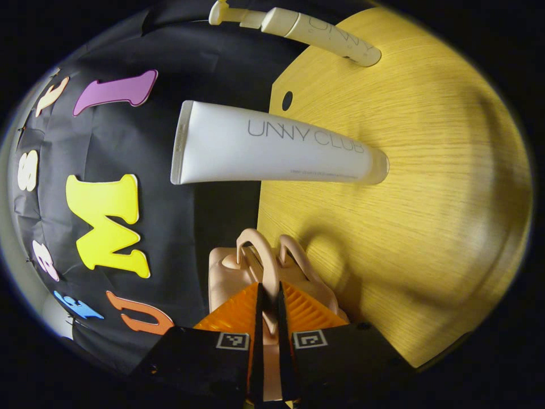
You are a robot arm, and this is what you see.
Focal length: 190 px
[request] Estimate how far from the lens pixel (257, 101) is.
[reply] Maybe 45.5 centimetres.
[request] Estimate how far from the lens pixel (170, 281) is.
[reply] Maybe 44.6 centimetres.
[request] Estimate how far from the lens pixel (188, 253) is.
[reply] Maybe 44.9 centimetres.
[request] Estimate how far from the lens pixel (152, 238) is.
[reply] Maybe 41.2 centimetres.
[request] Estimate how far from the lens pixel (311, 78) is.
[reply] Maybe 27.0 centimetres.
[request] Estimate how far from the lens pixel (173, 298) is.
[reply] Maybe 45.6 centimetres.
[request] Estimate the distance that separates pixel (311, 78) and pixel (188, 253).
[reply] ~56.2 centimetres
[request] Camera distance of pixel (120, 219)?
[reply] Somewhere near 37.1 centimetres.
